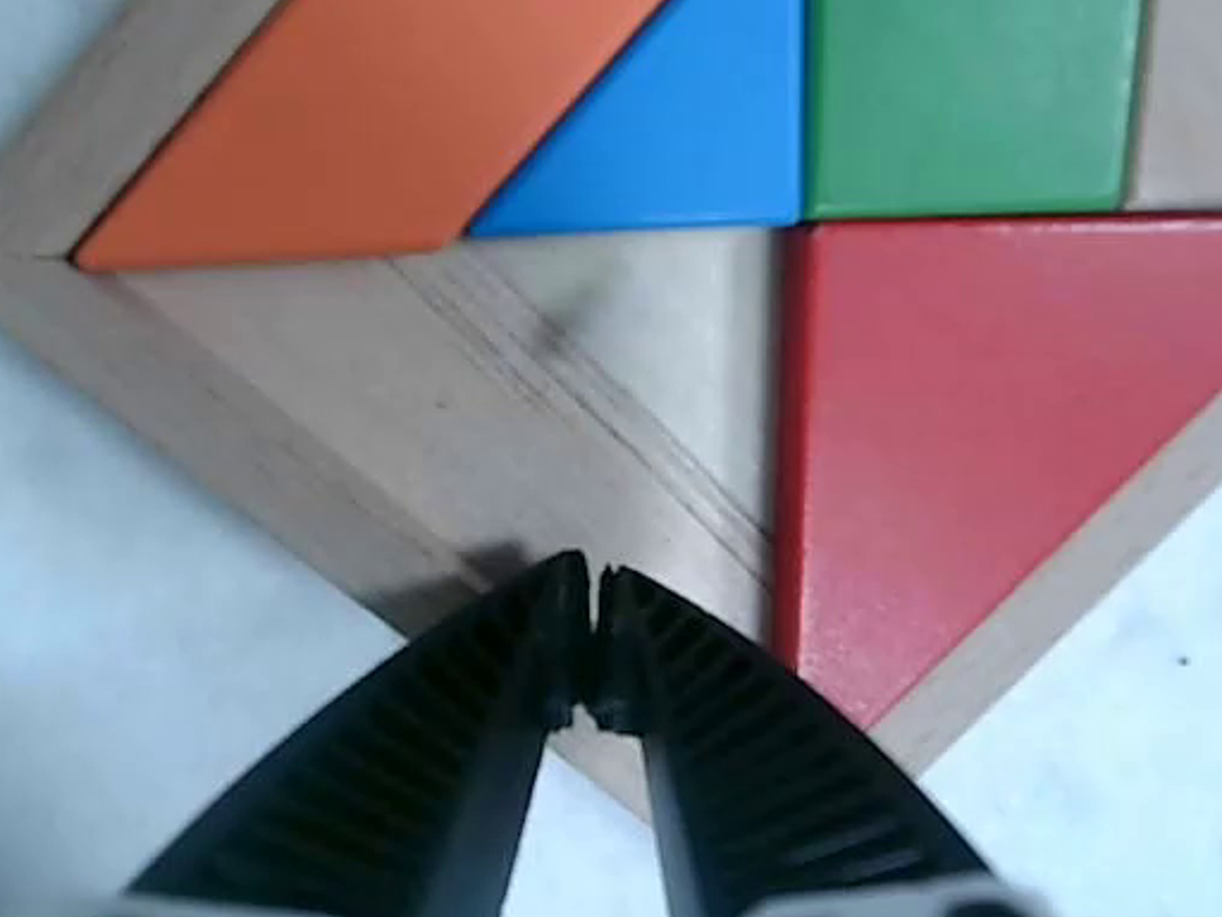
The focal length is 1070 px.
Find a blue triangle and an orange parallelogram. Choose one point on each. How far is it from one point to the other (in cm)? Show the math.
Blue triangle: at (674, 122), depth ~ 12.4 cm
Orange parallelogram: at (411, 63), depth ~ 11.6 cm
Difference in the image plane ~ 2.9 cm
Depth difference = 12.4 - 11.6 = 0.8 cm
Straight-line distance = sqrt(difference in the image plane**2 + depth difference**2) = sqrt(2.9**2 + 0.8**2) = 3.0 cm
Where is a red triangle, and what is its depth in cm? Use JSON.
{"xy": [996, 411], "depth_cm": 14.0}
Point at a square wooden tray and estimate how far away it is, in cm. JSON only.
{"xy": [306, 445], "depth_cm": 13.0}
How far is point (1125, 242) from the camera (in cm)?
13.7
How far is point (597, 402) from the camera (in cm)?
13.6
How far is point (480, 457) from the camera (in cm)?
13.5
